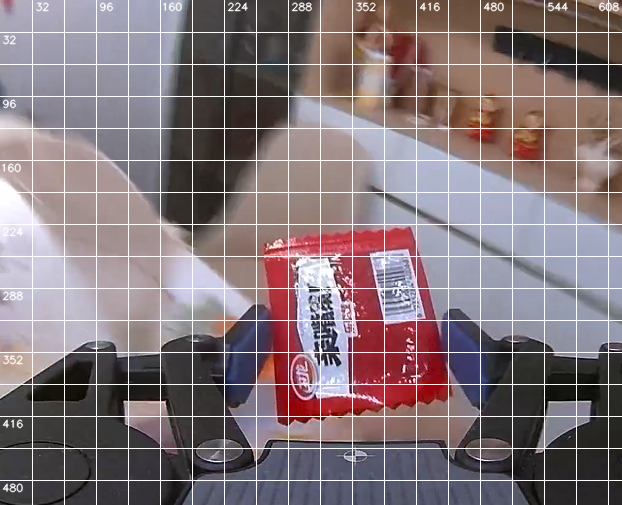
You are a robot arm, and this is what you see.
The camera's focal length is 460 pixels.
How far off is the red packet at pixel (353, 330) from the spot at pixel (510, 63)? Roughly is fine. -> 1282 mm
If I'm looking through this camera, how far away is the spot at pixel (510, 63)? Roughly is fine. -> 1148 mm
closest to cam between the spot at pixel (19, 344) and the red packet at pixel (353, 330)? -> the red packet at pixel (353, 330)
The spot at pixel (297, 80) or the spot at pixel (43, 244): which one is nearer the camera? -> the spot at pixel (43, 244)
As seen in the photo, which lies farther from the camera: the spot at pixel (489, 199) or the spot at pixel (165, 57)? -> the spot at pixel (165, 57)
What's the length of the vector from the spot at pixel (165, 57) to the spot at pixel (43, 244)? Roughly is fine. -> 1735 mm
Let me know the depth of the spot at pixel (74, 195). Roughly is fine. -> 531 mm
